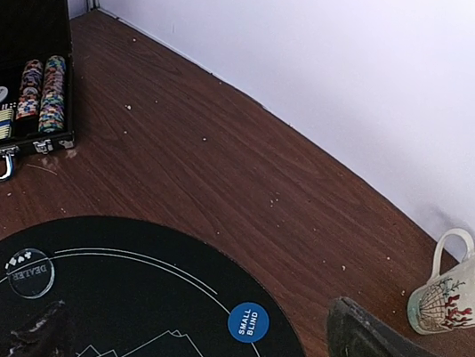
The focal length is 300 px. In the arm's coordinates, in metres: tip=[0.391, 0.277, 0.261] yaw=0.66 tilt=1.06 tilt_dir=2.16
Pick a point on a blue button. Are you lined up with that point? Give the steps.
Blue button: pixel (248, 320)
Spot straight below the gripper: (173, 347)
Offset right in the picture ≈ 0.085 m
Offset up in the picture ≈ 0.029 m
Picture right, in the arm's axes = (cos(yaw), sin(yaw)) = (cos(0.66), sin(0.66)) = (0.790, 0.613)
Picture up, in the arm's axes = (-sin(yaw), cos(yaw)) = (-0.613, 0.790)
Move = offset right × picture right + offset up × picture up = 0.085 × (0.790, 0.613) + 0.029 × (-0.613, 0.790) = (0.049, 0.075) m
Target = tip + move = (0.391, 0.277) + (0.049, 0.075) = (0.440, 0.352) m
Distance to move = √(0.049² + 0.075²) = 0.090 m
Lined up (within 0.02 m)? 0.090 ≥ 0.02, so no
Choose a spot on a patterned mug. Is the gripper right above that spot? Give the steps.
Patterned mug: pixel (442, 305)
Spot straight below the gripper: (173, 347)
Offset right in the picture ≈ 0.325 m
Offset up in the picture ≈ -0.003 m
Picture right, in the arm's axes = (cos(yaw), sin(yaw)) = (cos(0.66), sin(0.66)) = (0.790, 0.613)
Picture up, in the arm's axes = (-sin(yaw), cos(yaw)) = (-0.613, 0.790)
Move = offset right × picture right + offset up × picture up = 0.325 × (0.790, 0.613) + (-0.003) × (-0.613, 0.790) = (0.259, 0.197) m
Target = tip + move = (0.391, 0.277) + (0.259, 0.197) = (0.650, 0.474) m
Distance to move = √(0.259² + 0.197²) = 0.325 m
Lined up (within 0.02 m)? 0.325 ≥ 0.02, so no
